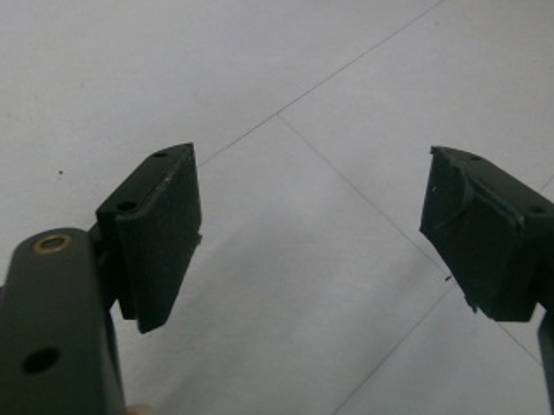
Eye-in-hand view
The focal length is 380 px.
How far back from the lens is the spot at (264, 246)?
(1) 36.3cm (2) 13.2cm (3) 7.9cm (4) 21.9cm
=> 2
How far back from the lens is the spot at (412, 272)?
(1) 12.9cm (2) 77.3cm (3) 42.5cm (4) 23.4cm
=> 1
How far back from the lens is the spot at (57, 51)?
(1) 16.8cm (2) 7.9cm (3) 36.1cm
=> 1
How far back from the lens is the spot at (0, 156)?
(1) 10.0cm (2) 14.4cm
=> 2
How far back from the lens is the spot at (302, 362)?
(1) 11.6cm (2) 22.2cm (3) 42.5cm (4) 6.0cm
=> 1
How far back from the lens is the spot at (229, 120)?
(1) 7.5cm (2) 15.5cm
=> 2
For this image, determine the depth of the spot at (412, 279).
(1) 4.0cm (2) 12.8cm (3) 7.1cm
=> 2
